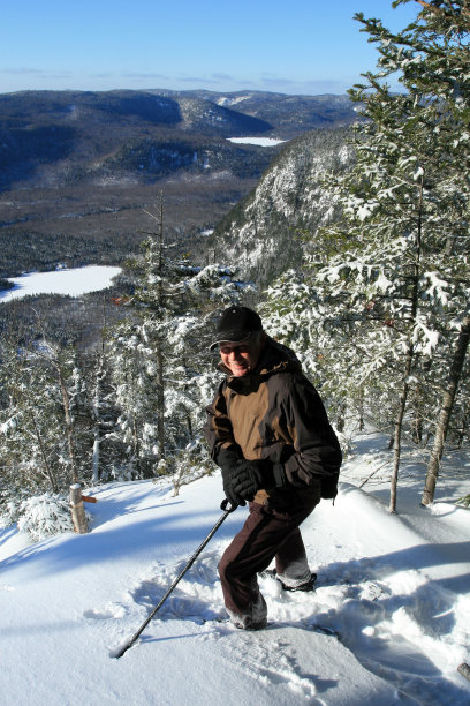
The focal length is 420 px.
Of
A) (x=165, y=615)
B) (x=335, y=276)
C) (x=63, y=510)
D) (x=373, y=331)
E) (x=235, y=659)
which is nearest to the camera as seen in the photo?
(x=235, y=659)

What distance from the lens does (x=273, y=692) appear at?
2.52 metres

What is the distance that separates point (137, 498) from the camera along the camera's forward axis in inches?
382

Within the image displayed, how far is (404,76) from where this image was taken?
221 inches

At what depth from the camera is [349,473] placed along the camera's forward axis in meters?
8.97

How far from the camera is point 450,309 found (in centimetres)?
568

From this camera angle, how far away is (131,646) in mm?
2852

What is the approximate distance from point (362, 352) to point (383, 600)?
3.49 meters

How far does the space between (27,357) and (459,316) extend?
57.9 ft

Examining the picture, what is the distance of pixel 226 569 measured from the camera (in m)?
3.11

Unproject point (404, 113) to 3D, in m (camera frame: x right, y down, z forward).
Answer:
(2.55, -3.58, 6.35)

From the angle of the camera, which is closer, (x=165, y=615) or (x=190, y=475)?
(x=165, y=615)

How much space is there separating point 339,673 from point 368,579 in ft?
4.13

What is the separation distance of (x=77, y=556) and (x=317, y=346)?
4.79m

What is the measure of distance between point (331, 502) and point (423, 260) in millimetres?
3239

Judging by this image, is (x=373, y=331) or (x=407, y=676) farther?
(x=373, y=331)

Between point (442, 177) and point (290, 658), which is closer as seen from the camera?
point (290, 658)

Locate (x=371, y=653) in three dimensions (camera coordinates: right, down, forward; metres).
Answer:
(1.03, 2.26, 3.20)

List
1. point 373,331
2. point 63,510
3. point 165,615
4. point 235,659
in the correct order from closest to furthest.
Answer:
point 235,659
point 165,615
point 373,331
point 63,510

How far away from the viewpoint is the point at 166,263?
48.5 feet

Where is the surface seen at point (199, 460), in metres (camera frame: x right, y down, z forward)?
(-0.83, 2.54, 9.98)

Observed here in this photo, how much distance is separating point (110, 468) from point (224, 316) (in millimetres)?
25852

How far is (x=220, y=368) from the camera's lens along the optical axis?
3.11m
